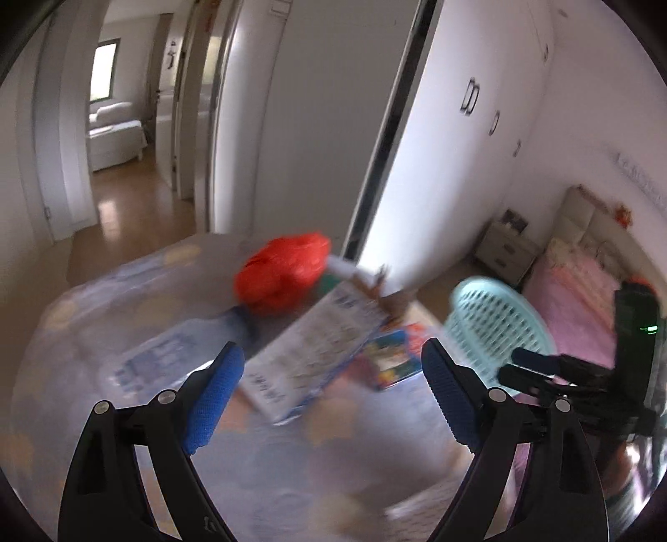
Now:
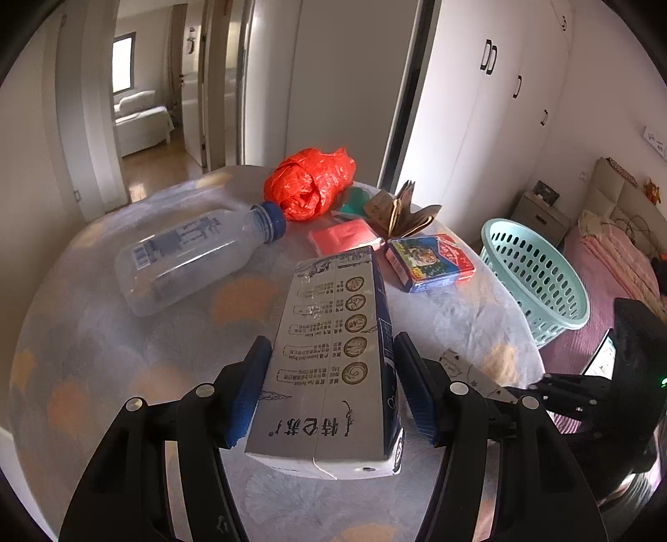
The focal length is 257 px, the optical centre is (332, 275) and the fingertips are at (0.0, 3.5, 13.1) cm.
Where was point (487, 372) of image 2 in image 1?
[447, 460]
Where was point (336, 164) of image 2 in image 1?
[309, 256]
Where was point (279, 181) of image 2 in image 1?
[253, 280]
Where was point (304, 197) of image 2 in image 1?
[278, 295]
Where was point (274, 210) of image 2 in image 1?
[246, 310]
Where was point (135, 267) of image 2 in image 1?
[120, 391]
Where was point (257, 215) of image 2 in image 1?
[230, 321]
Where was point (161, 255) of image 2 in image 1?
[144, 381]
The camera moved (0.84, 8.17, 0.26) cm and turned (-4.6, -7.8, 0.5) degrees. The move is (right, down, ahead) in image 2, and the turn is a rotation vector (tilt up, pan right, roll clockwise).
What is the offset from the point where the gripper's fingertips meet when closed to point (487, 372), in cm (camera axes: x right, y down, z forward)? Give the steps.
Same point in image 1: (447, 460)
Lens distortion: too large to triangulate
Estimated depth ≈ 18.5 cm
Right of the camera ≈ 13.6 cm
Down from the camera ≈ 8.5 cm
From the fingertips = (right, down, depth) − fingertips = (13.6, 8.5, 18.5) − (0.0, 3.5, 13.1) = (13.6, 5.0, 5.4) cm
Would the fingertips close on that exact spot? no
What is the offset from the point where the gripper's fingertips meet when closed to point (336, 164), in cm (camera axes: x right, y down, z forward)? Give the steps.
Same point in image 1: (309, 256)
Lens distortion: too large to triangulate
Estimated depth ≈ 27.2 cm
Right of the camera ≈ 0.4 cm
Down from the camera ≈ -12.5 cm
From the fingertips = (right, down, depth) − fingertips = (0.4, -12.5, 27.2) − (0.0, 3.5, 13.1) = (0.4, -16.0, 14.1) cm
Would the fingertips close on that exact spot? no
